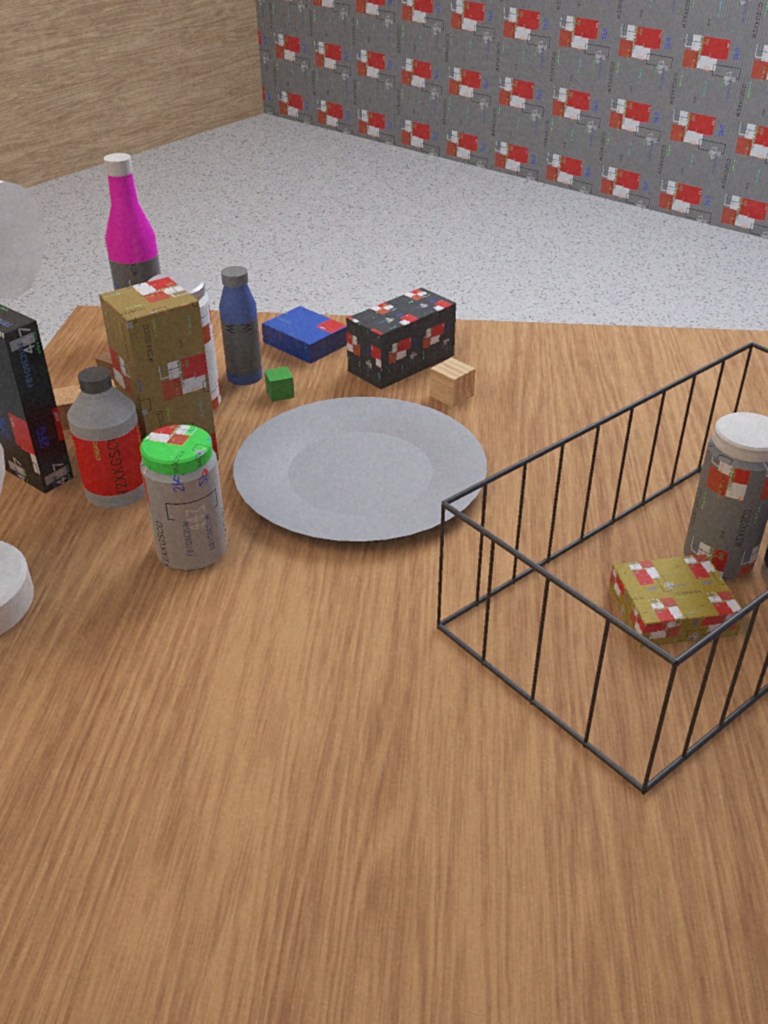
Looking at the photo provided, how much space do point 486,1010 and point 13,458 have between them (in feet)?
2.312

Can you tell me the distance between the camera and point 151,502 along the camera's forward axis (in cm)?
86.8

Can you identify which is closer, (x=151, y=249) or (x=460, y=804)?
(x=460, y=804)

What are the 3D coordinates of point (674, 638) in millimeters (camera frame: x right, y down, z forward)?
(244, 106, 829)

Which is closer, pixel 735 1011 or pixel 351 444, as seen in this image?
pixel 735 1011

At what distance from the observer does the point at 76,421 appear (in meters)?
0.935

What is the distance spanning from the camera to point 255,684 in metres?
0.798

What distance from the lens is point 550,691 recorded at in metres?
0.791

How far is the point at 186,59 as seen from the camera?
4.033 m

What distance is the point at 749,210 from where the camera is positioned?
128.84 inches

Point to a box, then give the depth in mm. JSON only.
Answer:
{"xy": [160, 355], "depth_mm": 947}

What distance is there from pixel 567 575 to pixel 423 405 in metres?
0.323

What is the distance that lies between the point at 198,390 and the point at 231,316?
6.56 inches

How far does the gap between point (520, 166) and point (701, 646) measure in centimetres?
342.2

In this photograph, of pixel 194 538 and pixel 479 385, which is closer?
pixel 194 538

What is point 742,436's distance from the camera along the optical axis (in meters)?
0.824

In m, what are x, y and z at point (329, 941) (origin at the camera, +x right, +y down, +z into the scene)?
(-0.034, 0.272, 0.624)

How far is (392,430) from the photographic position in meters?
1.088
